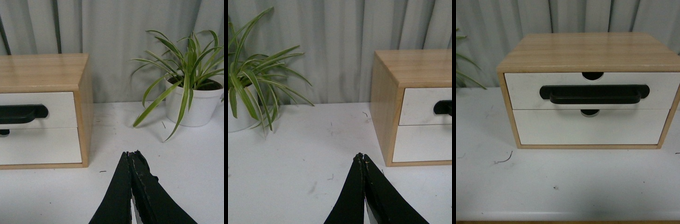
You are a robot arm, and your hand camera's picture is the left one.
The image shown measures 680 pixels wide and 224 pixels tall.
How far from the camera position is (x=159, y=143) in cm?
51.7

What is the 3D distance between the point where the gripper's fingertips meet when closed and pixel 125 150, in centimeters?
39.9

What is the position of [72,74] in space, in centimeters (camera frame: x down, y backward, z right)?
(-7.9, -38.3, -8.3)

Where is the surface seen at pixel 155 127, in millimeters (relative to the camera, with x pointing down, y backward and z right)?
(47, -581, 135)

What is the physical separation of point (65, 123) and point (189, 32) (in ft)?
1.62

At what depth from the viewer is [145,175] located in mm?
79

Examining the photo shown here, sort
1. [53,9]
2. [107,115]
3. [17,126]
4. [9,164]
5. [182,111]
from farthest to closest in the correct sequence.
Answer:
[107,115] → [53,9] → [182,111] → [9,164] → [17,126]

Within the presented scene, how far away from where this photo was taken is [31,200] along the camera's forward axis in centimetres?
36.4

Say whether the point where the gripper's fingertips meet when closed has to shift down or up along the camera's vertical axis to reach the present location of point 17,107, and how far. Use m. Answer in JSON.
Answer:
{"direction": "up", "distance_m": 0.033}

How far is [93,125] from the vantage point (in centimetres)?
59.6

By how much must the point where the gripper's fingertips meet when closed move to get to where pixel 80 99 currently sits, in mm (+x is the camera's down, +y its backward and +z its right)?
(-47, -243, -64)

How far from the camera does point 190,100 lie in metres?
0.46

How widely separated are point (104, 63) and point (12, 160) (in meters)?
0.40

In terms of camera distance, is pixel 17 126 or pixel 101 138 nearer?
pixel 17 126

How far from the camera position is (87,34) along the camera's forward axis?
0.57 m

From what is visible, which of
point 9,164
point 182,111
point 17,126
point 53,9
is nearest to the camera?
point 17,126

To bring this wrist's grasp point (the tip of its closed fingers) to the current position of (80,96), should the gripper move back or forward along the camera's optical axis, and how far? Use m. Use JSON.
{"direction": "forward", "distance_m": 0.251}

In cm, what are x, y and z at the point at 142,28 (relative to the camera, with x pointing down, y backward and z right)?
(-25.7, -57.3, 9.2)

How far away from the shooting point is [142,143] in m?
0.52

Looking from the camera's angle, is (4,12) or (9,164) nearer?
(9,164)

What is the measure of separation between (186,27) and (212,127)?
1.060 feet

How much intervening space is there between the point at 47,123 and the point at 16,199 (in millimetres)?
165

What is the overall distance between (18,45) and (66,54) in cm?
16.0

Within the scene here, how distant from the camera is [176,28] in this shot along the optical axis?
0.58 metres

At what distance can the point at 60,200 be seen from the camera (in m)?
0.36

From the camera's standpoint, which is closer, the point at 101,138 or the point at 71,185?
the point at 71,185

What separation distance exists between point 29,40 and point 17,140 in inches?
13.53
